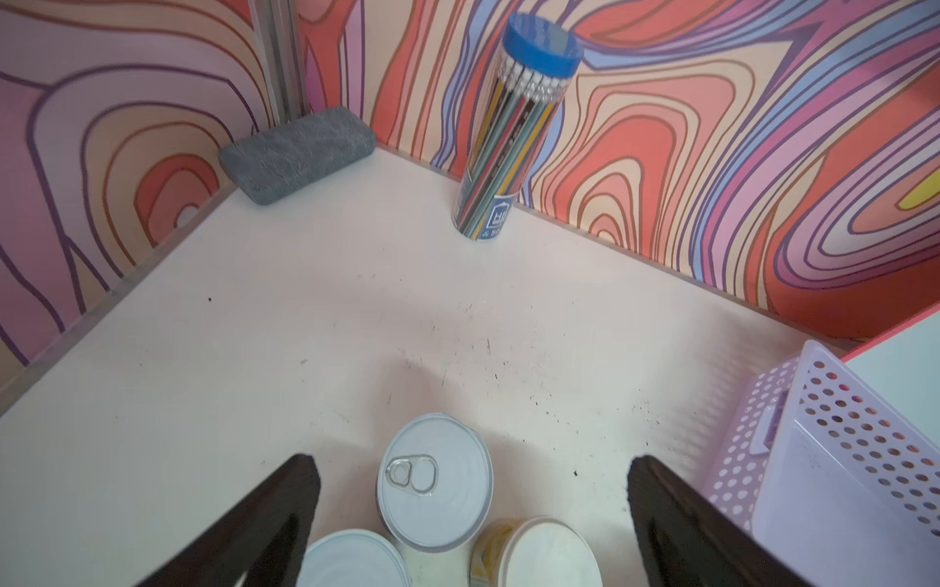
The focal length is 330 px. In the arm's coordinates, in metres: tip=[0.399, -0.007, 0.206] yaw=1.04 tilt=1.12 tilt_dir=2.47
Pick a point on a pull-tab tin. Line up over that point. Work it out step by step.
Pull-tab tin: at (434, 480)
Spot straight below the gripper: (410, 512)
Error right in the image ≈ 0.014 m
Error up in the image ≈ 0.016 m
Image right, in the arm's axes = (cos(yaw), sin(yaw)) = (cos(1.04), sin(1.04)) = (0.506, 0.862)
Image up, in the arm's axes = (-sin(yaw), cos(yaw)) = (-0.862, 0.506)
Move = error right × image right + error up × image up = 0.014 × (0.506, 0.862) + 0.016 × (-0.862, 0.506) = (-0.007, 0.020) m
Target = tip + move = (0.399, -0.007) + (-0.007, 0.020) = (0.392, 0.013) m
Length of the move = √((-0.007)² + 0.020²) = 0.021 m
Lined up before the move (within 0.02 m)? 0.021 ≥ 0.02, so no
